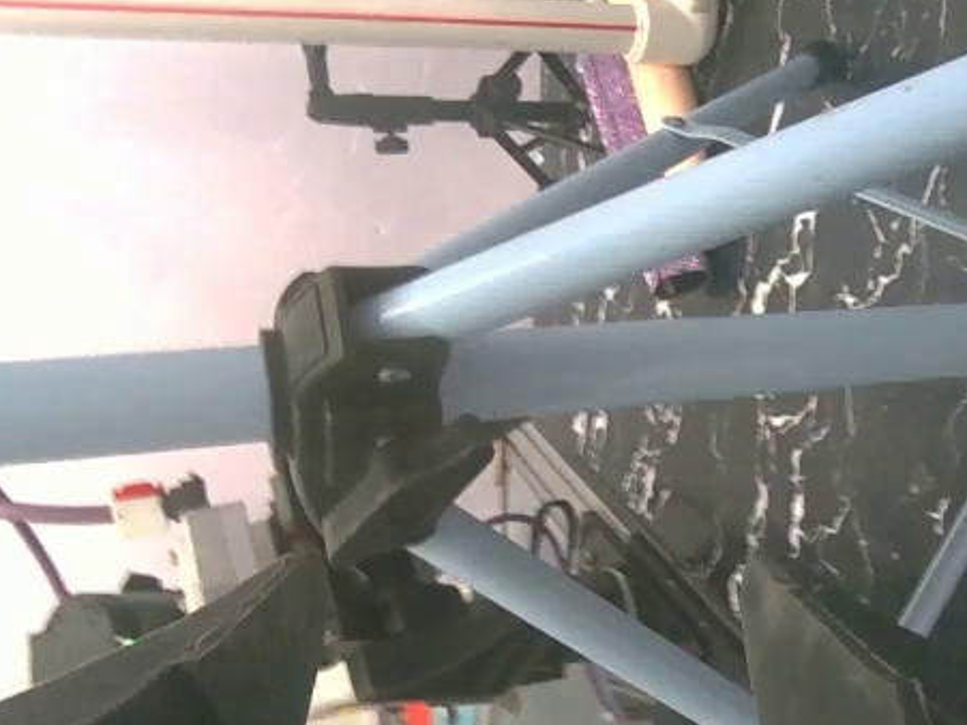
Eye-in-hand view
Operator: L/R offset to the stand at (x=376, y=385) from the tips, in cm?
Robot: 2.8 cm left
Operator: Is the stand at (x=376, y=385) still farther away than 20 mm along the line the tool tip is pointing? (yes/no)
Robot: Yes
